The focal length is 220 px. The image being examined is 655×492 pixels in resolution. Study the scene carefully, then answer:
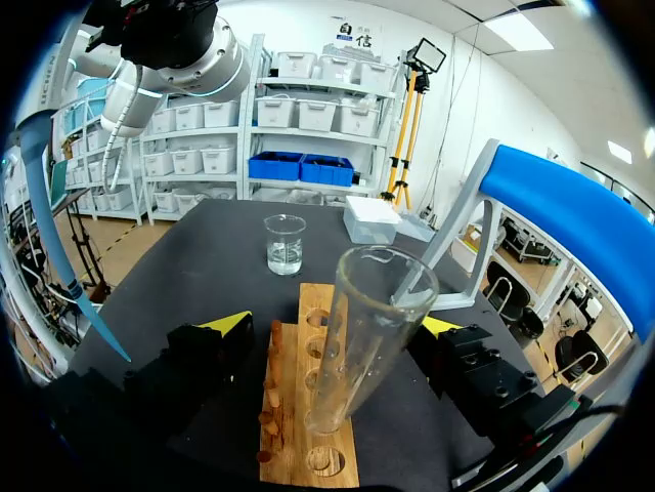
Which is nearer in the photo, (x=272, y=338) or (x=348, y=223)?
(x=272, y=338)

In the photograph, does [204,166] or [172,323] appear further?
[204,166]

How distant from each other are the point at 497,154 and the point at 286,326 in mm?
332

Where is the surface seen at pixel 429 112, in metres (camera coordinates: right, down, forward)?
(1.079, -1.408, 1.916)

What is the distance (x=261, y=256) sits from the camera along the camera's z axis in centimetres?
38.5

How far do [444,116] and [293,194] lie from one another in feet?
6.337

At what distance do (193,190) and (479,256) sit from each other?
229.1cm

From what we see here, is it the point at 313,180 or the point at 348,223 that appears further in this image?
the point at 313,180

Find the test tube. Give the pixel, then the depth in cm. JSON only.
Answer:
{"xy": [363, 327], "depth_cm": 6.2}

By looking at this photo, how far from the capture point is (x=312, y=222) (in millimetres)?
538

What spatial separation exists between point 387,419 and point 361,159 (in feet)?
7.406

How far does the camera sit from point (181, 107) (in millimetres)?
1276

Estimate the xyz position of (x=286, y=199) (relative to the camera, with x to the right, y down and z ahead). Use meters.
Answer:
(-0.444, -0.389, 2.039)

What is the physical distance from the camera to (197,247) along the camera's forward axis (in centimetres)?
37.3

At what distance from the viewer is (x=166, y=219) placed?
74.22 inches

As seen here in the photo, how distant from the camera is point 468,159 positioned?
2.199 m

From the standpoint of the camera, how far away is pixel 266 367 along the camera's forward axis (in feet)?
0.666

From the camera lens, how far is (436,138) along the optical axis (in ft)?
6.790
